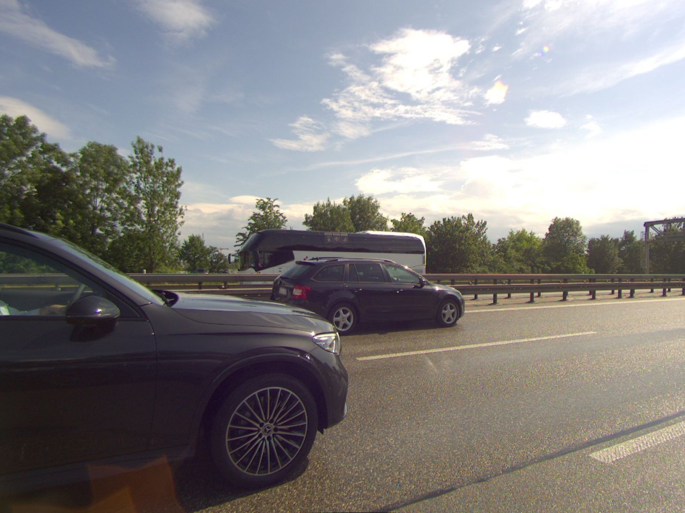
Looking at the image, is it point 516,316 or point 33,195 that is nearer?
point 516,316

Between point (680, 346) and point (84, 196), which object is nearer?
point (680, 346)

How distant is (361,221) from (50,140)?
27.7 meters

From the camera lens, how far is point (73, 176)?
99.8 ft

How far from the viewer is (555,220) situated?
59847 millimetres

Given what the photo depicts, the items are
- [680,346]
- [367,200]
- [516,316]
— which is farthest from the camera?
[367,200]

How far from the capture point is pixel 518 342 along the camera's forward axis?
775 cm

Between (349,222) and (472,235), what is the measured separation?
20.9 meters

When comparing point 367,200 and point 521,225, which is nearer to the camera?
point 367,200

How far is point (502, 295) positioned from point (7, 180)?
31804 mm

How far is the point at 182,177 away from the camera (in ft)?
118

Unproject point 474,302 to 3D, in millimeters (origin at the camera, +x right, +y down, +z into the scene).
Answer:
(4452, 1476, 14011)

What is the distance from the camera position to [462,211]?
169ft

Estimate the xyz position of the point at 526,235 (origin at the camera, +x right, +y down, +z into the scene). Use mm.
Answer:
(30543, -3329, 68584)

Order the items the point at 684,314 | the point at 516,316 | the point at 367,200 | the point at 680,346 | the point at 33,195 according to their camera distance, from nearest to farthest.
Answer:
the point at 680,346, the point at 516,316, the point at 684,314, the point at 33,195, the point at 367,200

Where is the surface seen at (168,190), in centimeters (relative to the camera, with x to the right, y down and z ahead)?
(-1478, -537, 3662)

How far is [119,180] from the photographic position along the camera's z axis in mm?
34630

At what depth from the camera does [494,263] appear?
5034 cm

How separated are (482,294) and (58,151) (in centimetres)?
3183

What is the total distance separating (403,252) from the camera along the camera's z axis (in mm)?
27177

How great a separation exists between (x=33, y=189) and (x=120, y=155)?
28.3ft

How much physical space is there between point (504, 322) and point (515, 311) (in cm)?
252

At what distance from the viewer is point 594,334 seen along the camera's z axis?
8557 millimetres
